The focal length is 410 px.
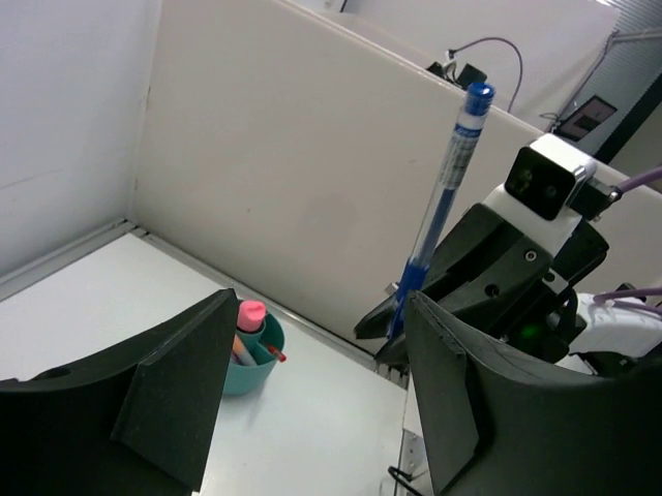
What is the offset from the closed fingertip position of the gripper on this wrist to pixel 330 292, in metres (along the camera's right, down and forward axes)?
(-0.004, 0.084, 0.784)

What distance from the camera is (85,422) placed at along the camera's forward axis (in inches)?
2.42

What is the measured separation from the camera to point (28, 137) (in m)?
0.617

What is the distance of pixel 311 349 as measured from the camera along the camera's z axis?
2.752 ft

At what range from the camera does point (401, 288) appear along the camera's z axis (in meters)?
0.194

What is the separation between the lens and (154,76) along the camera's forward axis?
0.803m

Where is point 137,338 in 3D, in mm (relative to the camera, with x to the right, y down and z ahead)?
(-48, 22, 97)

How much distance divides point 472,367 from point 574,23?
2047 millimetres

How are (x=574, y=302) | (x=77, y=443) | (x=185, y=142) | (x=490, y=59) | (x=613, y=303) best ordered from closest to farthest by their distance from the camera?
(x=77, y=443), (x=574, y=302), (x=613, y=303), (x=185, y=142), (x=490, y=59)

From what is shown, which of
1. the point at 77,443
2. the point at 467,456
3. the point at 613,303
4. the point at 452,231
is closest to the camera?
the point at 77,443

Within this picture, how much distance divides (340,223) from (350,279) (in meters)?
0.135

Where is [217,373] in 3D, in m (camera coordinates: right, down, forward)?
(-0.037, 0.040, 0.129)

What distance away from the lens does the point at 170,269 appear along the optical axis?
0.848 metres

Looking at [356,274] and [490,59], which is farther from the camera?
[490,59]

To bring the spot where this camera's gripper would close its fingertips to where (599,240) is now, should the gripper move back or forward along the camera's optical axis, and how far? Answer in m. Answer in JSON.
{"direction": "forward", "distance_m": 0.155}

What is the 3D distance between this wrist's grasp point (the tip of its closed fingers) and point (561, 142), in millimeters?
202

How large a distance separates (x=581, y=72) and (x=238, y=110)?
5.249 feet

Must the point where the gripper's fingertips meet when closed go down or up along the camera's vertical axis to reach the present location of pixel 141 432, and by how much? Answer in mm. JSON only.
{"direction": "down", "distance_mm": 18}

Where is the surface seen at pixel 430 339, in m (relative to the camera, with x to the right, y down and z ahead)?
(0.026, 0.025, 0.109)

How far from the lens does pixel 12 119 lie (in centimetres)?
57.9

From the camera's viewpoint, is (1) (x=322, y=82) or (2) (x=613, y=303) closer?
(2) (x=613, y=303)

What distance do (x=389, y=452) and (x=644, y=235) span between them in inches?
23.04

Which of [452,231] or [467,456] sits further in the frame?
[452,231]

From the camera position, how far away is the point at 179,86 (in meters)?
0.799

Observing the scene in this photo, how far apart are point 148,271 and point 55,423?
0.836 m

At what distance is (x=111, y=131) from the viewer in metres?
0.780

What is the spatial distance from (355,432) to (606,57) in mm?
1907
